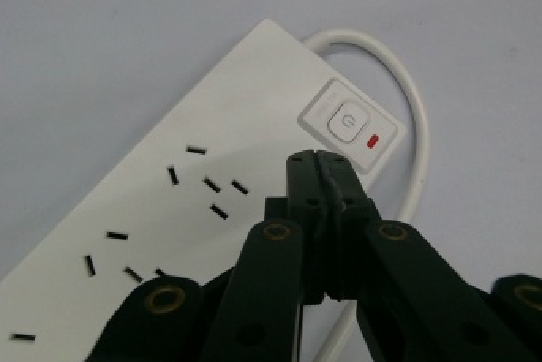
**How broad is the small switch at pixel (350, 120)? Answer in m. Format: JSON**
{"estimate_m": 0.012}

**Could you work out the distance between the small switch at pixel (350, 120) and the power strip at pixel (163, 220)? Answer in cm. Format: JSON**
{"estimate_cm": 8.8}

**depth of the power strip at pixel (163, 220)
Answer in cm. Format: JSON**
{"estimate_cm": 13.3}

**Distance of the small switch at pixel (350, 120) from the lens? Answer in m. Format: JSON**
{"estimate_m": 0.151}

